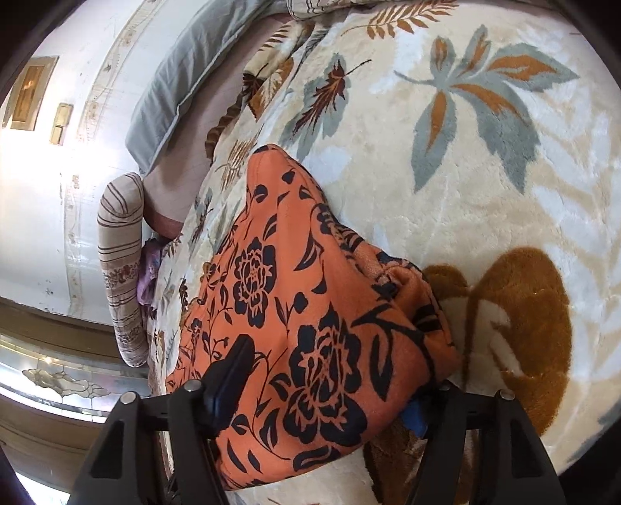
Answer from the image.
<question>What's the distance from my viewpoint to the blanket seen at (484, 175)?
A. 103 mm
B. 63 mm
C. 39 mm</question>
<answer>A.</answer>
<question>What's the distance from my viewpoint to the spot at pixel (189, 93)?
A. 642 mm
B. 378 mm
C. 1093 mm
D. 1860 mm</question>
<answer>B.</answer>
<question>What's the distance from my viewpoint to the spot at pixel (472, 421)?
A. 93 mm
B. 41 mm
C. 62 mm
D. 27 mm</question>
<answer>C.</answer>
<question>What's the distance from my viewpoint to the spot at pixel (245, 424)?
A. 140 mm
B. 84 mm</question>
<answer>A.</answer>
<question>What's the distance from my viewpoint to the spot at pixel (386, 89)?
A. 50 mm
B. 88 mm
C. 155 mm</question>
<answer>C.</answer>
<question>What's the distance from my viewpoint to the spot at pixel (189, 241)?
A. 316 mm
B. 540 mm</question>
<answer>B.</answer>
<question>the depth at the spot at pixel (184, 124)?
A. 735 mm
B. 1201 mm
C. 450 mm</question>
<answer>C.</answer>
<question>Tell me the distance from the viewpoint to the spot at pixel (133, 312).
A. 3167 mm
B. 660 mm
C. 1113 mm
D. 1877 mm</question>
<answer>B.</answer>
